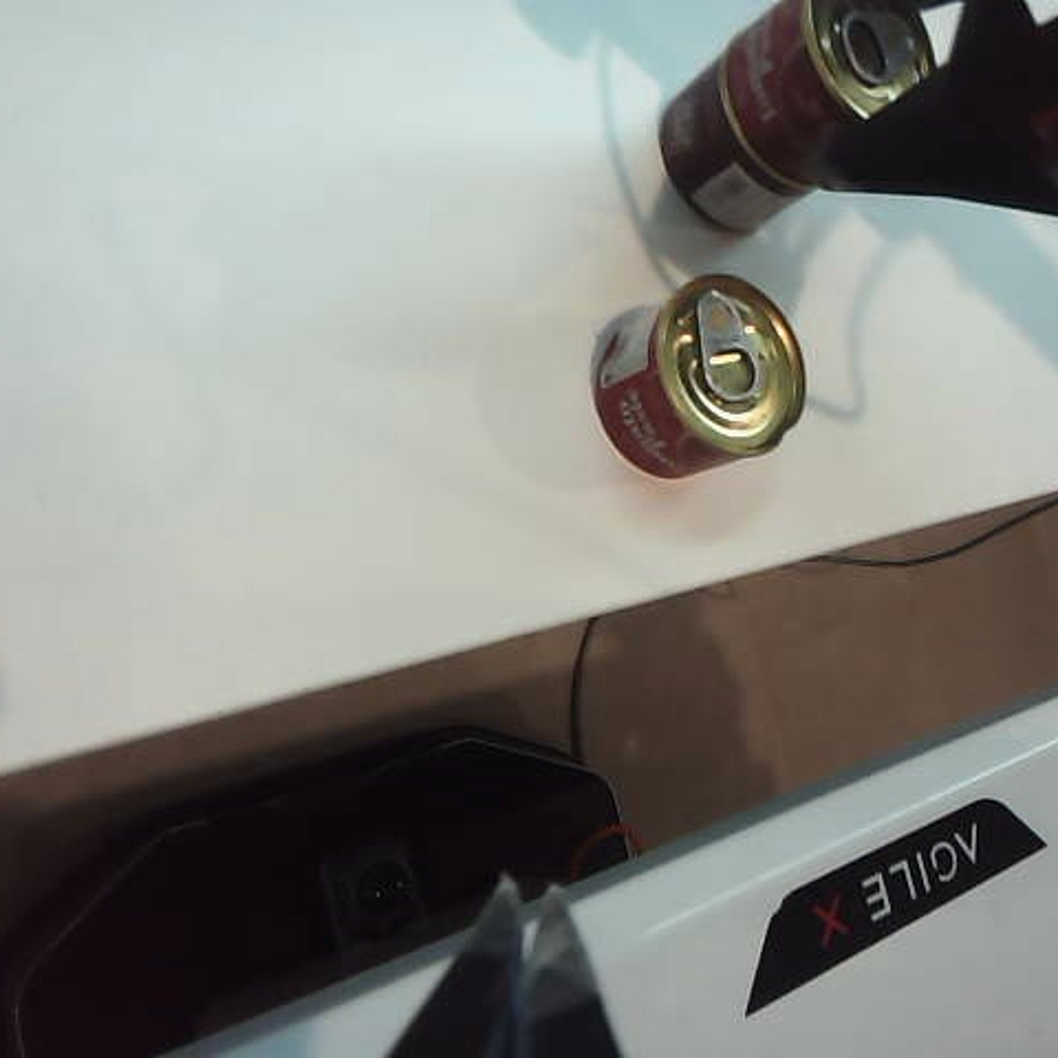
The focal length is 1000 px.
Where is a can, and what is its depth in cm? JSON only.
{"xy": [697, 375], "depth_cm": 28.4}
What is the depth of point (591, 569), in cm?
29.7
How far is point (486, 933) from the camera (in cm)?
8.8
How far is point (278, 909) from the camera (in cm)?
81.9
